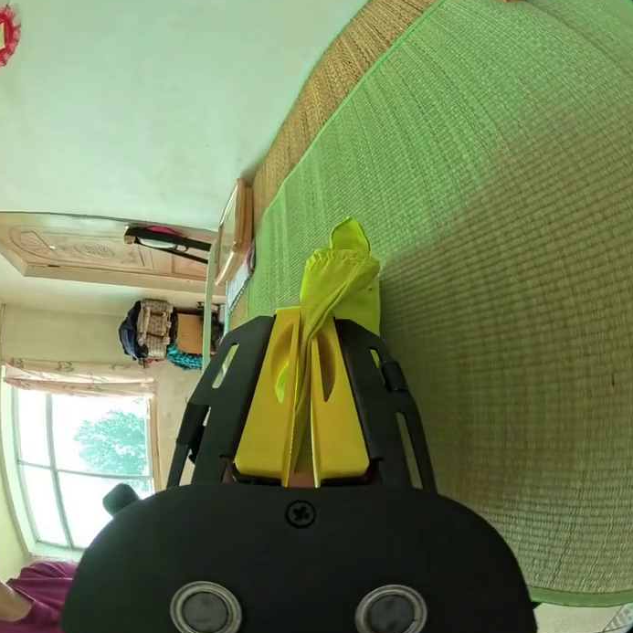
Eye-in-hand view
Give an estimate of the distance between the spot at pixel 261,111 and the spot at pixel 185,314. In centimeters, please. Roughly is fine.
approx 234 cm

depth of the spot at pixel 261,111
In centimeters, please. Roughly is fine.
Roughly 64 cm.

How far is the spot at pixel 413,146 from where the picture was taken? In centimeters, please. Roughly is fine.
I'd estimate 28 cm.

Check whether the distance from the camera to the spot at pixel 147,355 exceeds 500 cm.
No

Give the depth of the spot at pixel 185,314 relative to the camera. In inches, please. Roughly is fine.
I'd say 99 in.

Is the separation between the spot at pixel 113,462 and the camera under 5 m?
Yes

